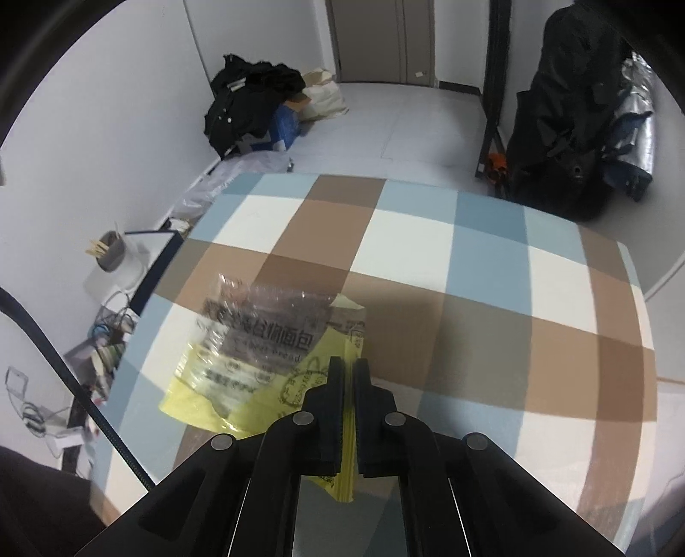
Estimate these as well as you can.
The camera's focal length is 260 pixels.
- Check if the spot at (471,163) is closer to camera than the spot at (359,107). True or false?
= True.
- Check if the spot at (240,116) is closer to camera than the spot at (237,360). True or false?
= False.
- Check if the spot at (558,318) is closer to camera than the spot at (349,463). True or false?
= False.
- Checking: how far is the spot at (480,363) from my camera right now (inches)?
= 5.2
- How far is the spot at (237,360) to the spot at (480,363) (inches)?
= 5.5
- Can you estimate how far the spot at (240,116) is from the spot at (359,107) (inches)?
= 36.0
